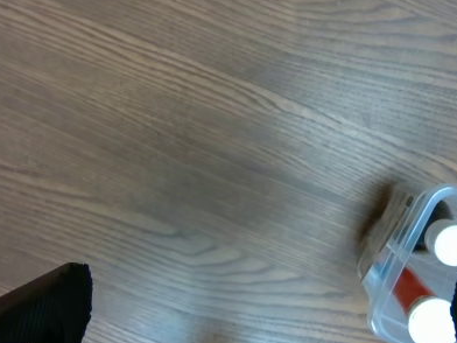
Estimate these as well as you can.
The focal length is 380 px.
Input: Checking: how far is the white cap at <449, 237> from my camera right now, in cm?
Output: 26.5
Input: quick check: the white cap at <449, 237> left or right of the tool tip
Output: right
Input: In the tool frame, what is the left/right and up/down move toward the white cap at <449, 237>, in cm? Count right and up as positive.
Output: 12.5, -9.8
